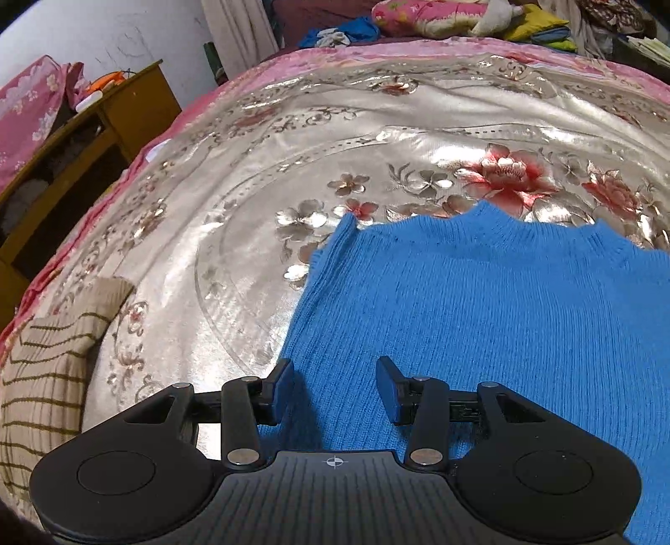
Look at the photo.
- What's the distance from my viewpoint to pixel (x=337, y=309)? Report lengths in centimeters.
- ~19.1 cm
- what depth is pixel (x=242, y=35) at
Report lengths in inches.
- ~56.6 in
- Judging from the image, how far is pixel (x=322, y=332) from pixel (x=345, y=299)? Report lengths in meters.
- ~0.027 m
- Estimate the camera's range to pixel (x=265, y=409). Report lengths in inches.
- ~3.5 in
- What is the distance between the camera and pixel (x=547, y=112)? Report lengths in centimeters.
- ~31.1 cm
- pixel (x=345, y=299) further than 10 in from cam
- no
